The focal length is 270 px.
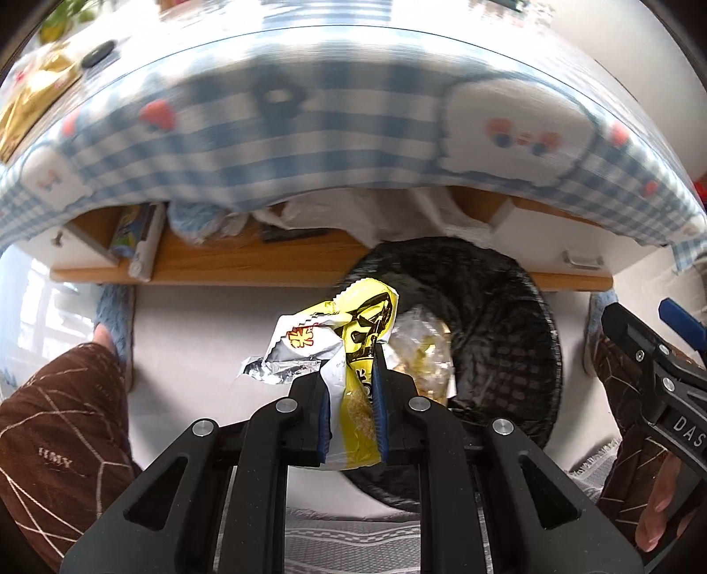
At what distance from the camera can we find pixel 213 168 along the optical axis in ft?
0.430

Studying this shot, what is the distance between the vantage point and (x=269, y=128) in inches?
4.53

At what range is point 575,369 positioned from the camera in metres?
0.487

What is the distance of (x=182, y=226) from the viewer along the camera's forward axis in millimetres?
317

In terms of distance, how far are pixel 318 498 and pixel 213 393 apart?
28.6 cm

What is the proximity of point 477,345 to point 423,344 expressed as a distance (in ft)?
0.309

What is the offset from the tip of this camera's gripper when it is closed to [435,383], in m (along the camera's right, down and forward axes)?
(0.117, 0.094, 0.218)

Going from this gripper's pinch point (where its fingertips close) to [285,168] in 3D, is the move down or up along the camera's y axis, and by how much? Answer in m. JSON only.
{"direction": "up", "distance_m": 0.105}

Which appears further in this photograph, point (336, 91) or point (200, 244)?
point (200, 244)

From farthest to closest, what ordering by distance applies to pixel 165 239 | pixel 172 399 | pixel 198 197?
pixel 172 399 → pixel 165 239 → pixel 198 197

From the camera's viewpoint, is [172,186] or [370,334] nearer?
[370,334]

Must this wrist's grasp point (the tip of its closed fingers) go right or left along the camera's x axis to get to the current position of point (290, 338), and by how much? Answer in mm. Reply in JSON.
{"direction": "left", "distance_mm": 24}

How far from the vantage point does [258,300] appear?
50.7 centimetres

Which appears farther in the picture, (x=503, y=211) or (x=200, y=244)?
(x=200, y=244)

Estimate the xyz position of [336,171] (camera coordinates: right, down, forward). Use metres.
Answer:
(-0.009, -0.071, 0.152)

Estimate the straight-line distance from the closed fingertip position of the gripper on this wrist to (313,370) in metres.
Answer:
0.033

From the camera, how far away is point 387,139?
0.127 meters

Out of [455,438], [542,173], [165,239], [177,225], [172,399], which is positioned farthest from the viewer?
[172,399]

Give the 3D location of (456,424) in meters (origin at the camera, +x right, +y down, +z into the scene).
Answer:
(0.030, 0.038, 0.066)

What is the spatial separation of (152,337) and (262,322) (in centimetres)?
27.2

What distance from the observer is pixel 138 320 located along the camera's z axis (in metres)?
0.482

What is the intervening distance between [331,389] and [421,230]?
228 millimetres

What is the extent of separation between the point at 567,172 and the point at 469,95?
0.093 meters

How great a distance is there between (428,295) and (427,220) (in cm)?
10.8

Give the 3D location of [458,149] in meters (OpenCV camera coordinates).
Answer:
(0.059, -0.078, 0.128)

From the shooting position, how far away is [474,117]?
0.341 feet

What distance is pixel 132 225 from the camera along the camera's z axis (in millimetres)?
329
